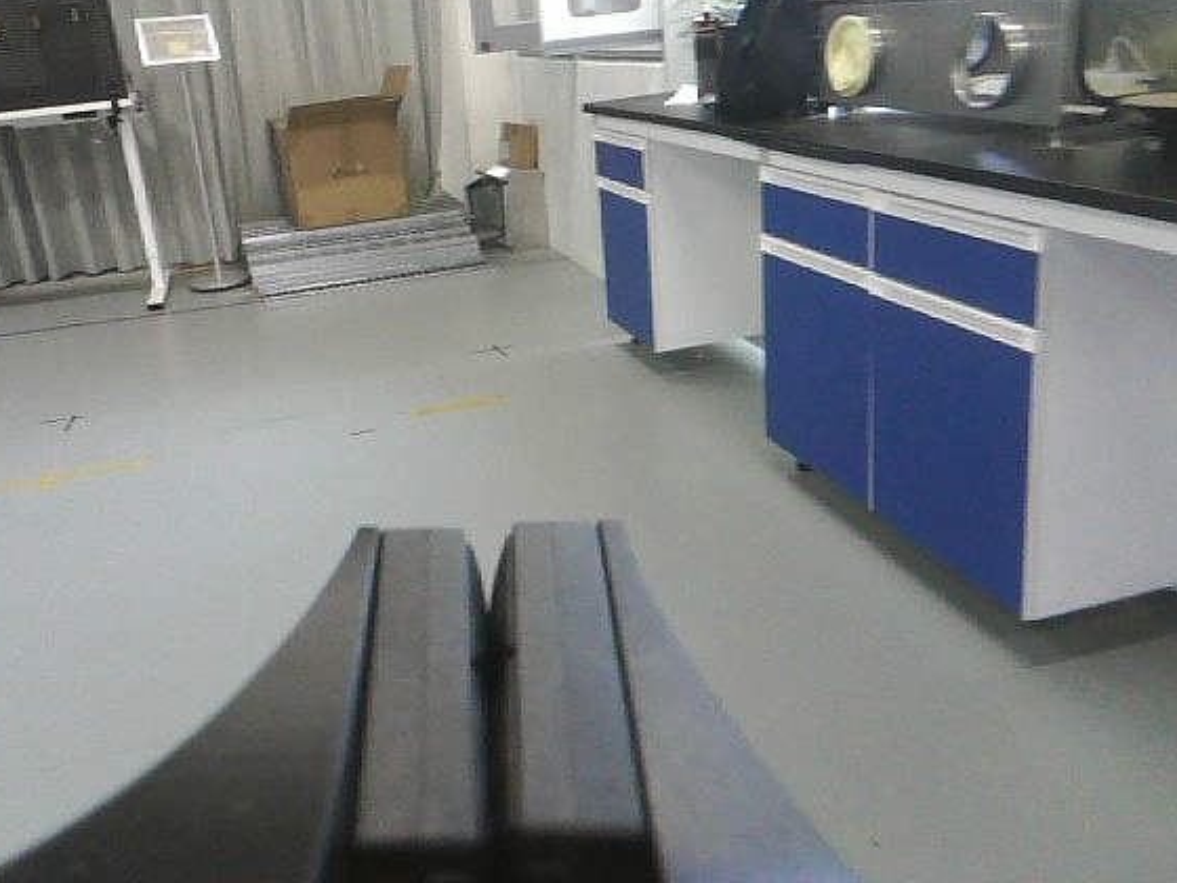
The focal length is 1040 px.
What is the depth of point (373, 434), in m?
2.746
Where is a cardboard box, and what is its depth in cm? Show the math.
Pixel: (339, 148)
Edge pixels: (340, 99), (358, 222)
Size in the image = √((358 − 340)² + (222 − 99)²) = 124 px
Real size ≈ 54.1 cm
Depth = focal length × real size ÷ size in the image = 1040 × 54.1 ÷ 124 = 453.7 cm
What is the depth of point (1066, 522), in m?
1.546
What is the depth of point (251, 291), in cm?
443.9
